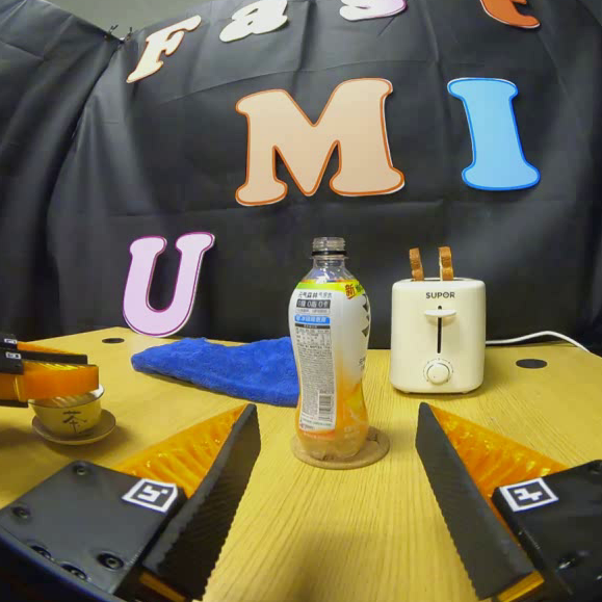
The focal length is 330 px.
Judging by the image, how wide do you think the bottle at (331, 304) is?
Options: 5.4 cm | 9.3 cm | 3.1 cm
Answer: 5.4 cm
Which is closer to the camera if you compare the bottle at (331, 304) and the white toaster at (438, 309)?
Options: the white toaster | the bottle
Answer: the bottle
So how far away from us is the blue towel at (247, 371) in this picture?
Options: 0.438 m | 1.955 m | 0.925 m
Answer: 0.438 m
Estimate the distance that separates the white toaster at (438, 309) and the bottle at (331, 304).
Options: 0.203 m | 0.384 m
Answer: 0.203 m
